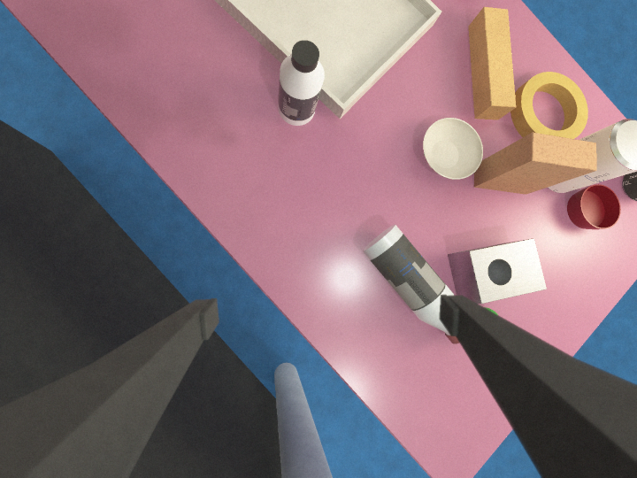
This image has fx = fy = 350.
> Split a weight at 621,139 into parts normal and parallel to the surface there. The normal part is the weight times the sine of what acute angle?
90°.
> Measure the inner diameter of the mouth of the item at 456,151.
9 cm.
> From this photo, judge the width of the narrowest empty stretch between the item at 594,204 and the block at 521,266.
11 cm.
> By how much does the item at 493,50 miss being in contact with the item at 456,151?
3 cm.
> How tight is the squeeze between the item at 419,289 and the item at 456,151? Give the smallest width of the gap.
10 cm.
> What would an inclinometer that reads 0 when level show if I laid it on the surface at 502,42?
0°.
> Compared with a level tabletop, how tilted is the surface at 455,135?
39°.
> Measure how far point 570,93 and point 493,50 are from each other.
15 cm.
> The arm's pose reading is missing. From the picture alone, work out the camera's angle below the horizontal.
79°.
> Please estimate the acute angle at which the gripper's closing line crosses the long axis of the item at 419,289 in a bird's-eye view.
51°.
